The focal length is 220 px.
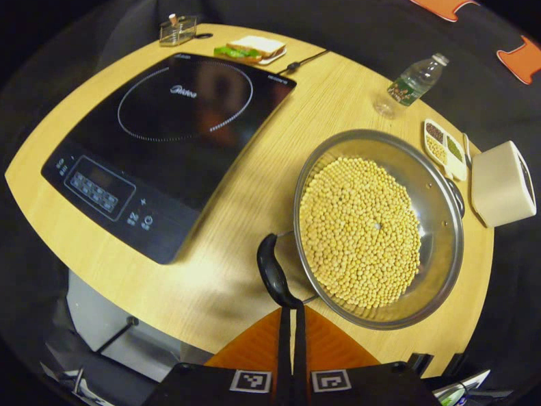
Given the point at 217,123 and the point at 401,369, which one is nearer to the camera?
the point at 401,369

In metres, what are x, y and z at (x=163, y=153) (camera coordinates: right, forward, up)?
(-0.117, 0.213, 0.063)

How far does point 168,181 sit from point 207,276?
0.119 m

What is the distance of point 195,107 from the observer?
242 mm

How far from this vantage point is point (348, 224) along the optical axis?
0.260 m

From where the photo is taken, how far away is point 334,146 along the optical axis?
0.795ft

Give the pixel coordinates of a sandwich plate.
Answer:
[254,48]

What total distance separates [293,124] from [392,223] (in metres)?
0.221

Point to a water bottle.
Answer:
[416, 81]

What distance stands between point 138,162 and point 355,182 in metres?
0.272

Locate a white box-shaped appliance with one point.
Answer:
[504, 183]

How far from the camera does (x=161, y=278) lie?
0.203 metres

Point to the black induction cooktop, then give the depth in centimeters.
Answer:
(173, 145), 21.8 centimeters

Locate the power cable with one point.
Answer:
(293, 66)

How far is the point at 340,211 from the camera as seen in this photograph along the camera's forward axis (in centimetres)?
26.5

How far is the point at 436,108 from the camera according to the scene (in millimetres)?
473

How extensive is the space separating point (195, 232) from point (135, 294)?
0.109 m

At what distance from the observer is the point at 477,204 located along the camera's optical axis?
12.81 inches

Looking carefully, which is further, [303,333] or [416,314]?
[416,314]

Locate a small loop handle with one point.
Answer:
[457, 196]

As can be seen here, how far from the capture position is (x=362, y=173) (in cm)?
28.8

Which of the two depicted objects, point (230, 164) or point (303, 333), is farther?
point (230, 164)

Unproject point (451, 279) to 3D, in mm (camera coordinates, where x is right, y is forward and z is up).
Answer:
(243, 203, -113)
